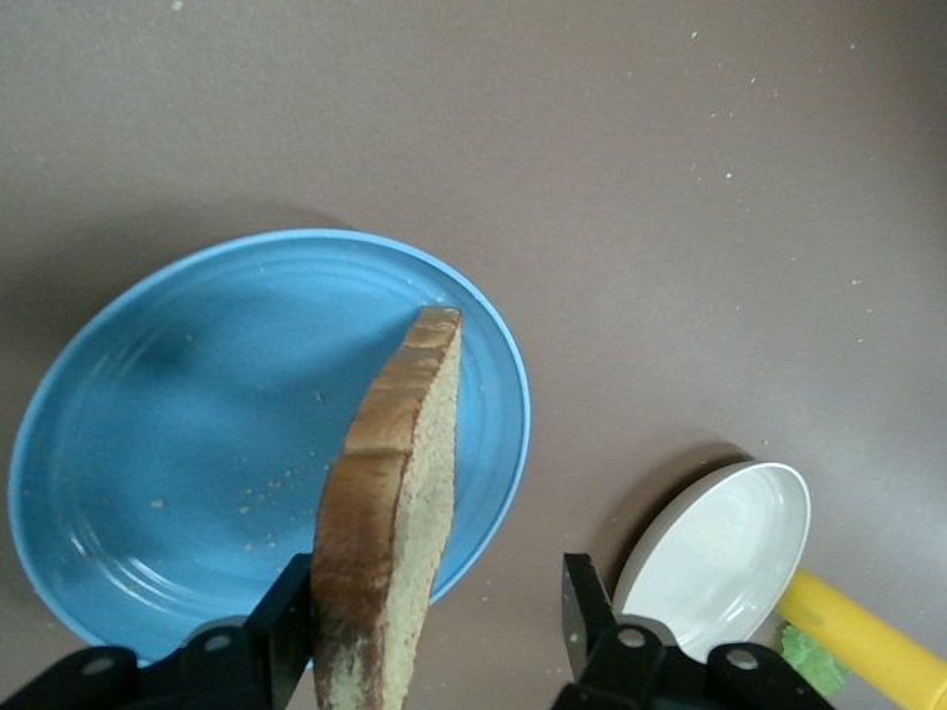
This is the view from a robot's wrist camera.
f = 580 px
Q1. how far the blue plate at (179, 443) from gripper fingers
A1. 12 cm.

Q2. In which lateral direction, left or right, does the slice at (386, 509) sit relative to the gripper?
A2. Left.

